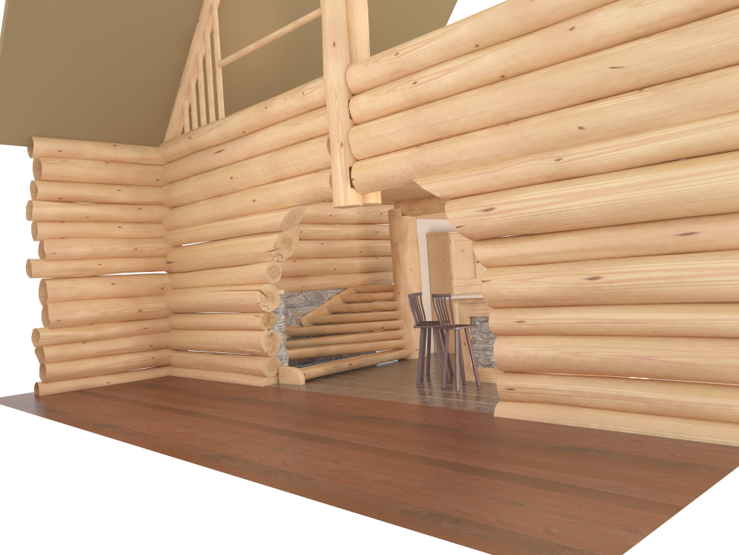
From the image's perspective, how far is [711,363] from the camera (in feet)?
18.5

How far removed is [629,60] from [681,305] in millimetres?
2286

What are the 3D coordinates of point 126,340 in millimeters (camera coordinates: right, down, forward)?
(-4466, 1164, 12153)

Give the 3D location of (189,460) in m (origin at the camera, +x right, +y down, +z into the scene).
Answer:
(-1.70, 1.73, 6.25)

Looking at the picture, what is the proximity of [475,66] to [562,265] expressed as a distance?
2.46m

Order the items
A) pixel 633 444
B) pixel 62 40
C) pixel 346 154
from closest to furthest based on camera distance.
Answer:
pixel 633 444 < pixel 346 154 < pixel 62 40

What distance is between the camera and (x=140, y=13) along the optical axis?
36.0 ft

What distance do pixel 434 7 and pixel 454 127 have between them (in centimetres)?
828

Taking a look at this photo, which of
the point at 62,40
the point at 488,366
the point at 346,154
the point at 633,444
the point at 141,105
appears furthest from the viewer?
the point at 141,105

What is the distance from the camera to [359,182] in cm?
875

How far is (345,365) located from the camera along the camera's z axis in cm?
1126

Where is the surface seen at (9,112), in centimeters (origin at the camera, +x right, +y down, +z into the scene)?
(-585, -268, 1071)

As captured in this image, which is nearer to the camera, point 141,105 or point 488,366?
point 488,366

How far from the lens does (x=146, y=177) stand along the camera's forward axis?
490 inches

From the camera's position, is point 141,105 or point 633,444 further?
point 141,105

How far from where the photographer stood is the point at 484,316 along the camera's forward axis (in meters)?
9.46

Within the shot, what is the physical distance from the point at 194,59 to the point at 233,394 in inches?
241

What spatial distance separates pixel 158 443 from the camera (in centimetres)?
702

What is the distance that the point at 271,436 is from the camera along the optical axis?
6.97 meters

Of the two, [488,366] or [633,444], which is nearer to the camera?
[633,444]

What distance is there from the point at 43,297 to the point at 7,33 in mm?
4357

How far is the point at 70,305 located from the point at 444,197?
23.7 feet

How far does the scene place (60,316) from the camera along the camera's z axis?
37.0 ft
